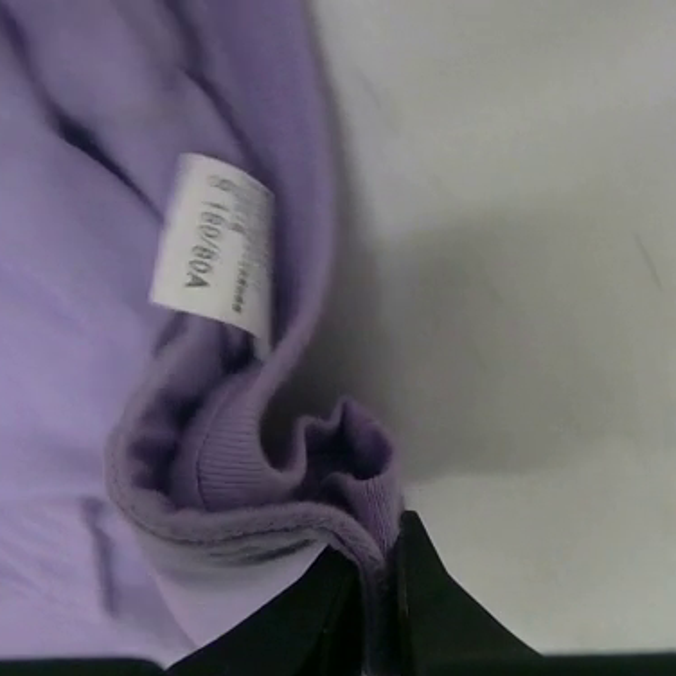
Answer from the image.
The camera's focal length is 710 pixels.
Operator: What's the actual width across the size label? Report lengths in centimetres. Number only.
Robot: 1.7
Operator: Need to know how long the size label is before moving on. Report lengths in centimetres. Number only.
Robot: 2.4
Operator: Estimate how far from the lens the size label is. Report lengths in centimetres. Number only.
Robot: 11.4
